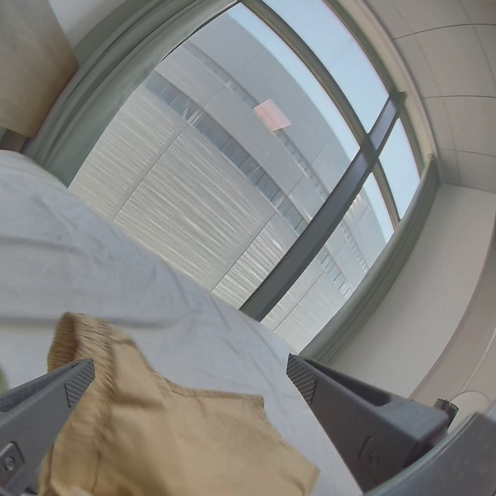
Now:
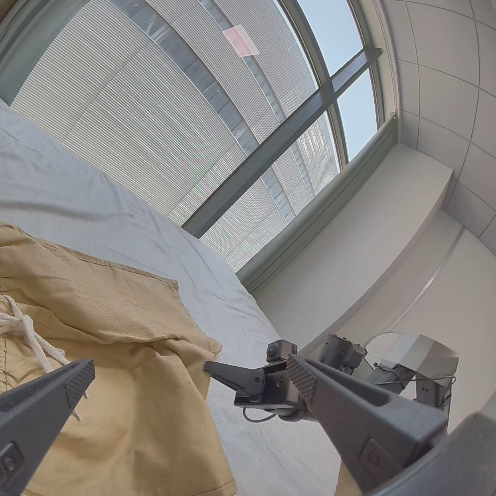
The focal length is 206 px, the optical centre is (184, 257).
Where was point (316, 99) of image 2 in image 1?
[360, 161]
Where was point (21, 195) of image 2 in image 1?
[84, 305]
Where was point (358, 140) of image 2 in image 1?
[405, 194]
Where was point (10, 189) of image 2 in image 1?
[70, 297]
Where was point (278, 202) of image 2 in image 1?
[338, 274]
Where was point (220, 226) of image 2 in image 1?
[280, 307]
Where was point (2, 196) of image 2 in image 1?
[60, 308]
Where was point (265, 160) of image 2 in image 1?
[323, 233]
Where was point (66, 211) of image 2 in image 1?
[135, 320]
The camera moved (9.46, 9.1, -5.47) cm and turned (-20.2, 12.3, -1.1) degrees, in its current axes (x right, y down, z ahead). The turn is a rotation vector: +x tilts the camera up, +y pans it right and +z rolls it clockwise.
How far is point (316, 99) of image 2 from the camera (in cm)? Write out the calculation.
Same point in image 1: (360, 161)
Lens distortion: too large to triangulate
Estimated depth ≈ 115.7 cm
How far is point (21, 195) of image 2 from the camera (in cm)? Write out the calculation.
Same point in image 1: (84, 305)
Lens distortion: too large to triangulate
Estimated depth ≈ 32.8 cm
